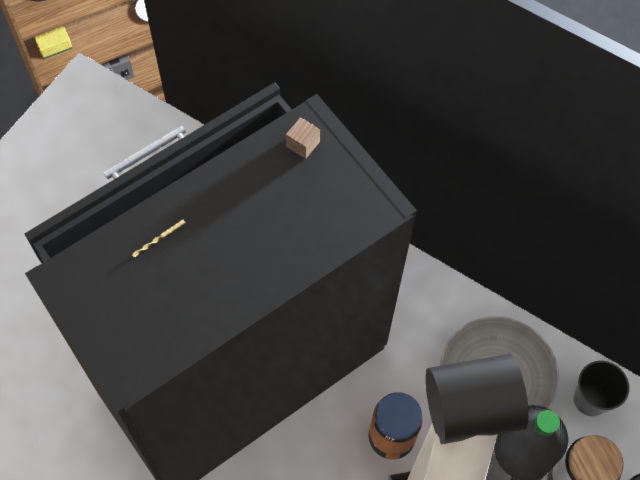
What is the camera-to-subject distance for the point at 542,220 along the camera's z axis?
1900 mm

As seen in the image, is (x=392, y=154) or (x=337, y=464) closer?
(x=337, y=464)

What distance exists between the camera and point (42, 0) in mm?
2330

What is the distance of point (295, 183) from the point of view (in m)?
1.295

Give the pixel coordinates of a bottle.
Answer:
[529, 448]

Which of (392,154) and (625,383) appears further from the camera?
(392,154)

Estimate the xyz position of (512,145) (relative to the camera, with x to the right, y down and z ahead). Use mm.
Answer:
(322, -158, 1761)

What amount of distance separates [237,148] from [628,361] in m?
1.172

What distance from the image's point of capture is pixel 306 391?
1622 millimetres

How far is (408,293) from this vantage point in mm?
1768

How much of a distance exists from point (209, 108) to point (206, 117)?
0.169 feet

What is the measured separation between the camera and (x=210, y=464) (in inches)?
63.05

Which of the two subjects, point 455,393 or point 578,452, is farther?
point 578,452

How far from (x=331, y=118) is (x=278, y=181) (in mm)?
112

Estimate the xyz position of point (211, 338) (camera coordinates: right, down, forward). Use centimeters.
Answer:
(-12.5, 11.3, 120.9)

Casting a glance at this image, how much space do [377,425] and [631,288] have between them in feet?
2.076

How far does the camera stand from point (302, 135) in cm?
128.9

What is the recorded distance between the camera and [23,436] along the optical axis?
1.656m
